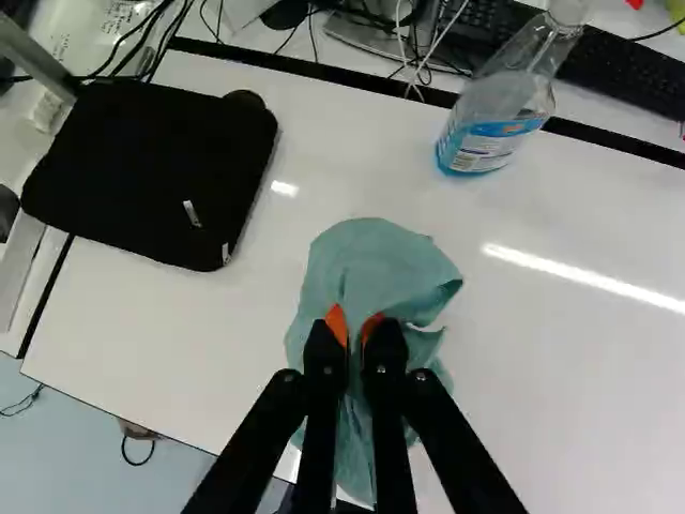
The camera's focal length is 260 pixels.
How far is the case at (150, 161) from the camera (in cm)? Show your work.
Real size ≈ 24.6 cm
Opposite edges: (123, 248), (174, 88)
Size in the image = √((174 - 123)² + (248 - 88)²) = 168 px
Distance from the camera = focal length · real size / size in the image = 260 · 24.6 / 168 = 38.1 cm
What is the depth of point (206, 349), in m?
0.341
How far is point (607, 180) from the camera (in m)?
0.388
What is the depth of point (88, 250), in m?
0.361
